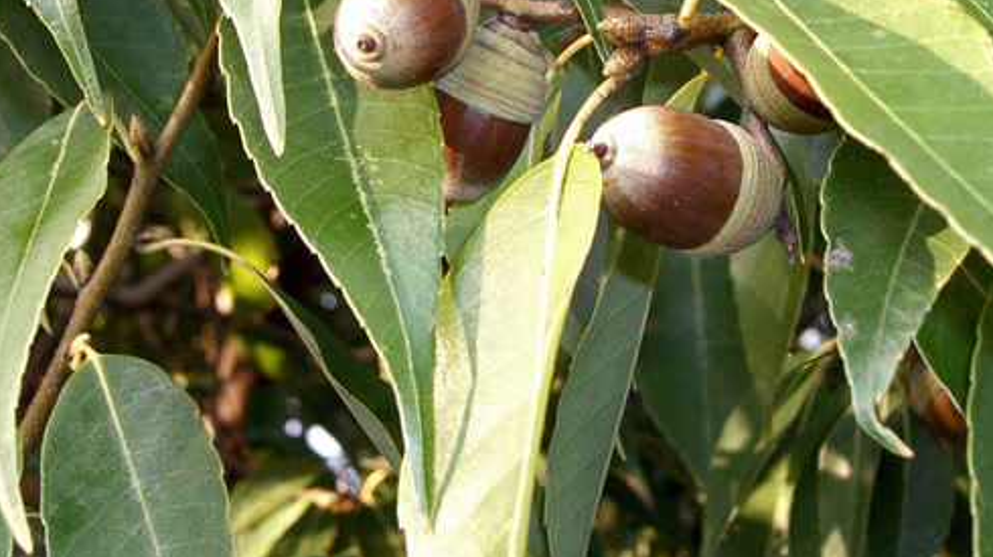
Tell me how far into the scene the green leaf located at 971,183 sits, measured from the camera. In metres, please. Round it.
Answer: 0.22
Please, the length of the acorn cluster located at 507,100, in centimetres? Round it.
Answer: 6
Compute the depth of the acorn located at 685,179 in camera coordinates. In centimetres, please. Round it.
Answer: 26
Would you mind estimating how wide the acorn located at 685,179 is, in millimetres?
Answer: 16
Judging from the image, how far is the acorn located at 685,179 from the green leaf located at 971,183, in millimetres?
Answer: 47
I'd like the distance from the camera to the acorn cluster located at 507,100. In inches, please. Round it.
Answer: 11
